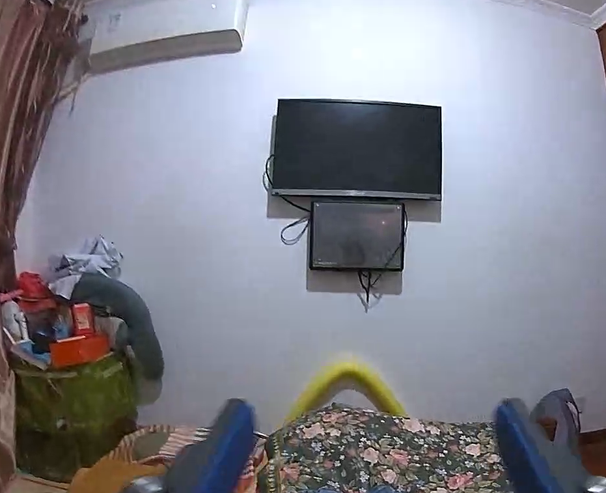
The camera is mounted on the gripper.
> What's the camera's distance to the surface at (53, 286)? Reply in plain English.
1.57 m.
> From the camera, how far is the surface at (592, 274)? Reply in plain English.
Somewhere near 1.66 m.
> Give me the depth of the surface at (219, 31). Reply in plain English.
It's about 1.68 m away.
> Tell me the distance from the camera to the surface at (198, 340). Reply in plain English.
Approximately 1.76 m.
